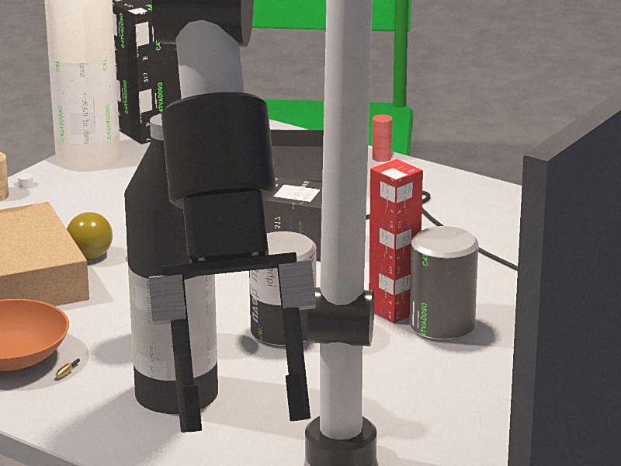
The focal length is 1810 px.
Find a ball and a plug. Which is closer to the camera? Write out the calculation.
Ball: at (91, 234), depth ≈ 217.0 cm
Plug: at (66, 369), depth ≈ 194.9 cm
Comparison: 194.9 < 217.0
Closer: plug
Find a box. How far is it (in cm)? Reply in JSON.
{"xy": [142, 69], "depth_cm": 247.7}
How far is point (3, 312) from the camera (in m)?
2.03
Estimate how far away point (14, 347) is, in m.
2.00
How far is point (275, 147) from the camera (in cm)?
250.2
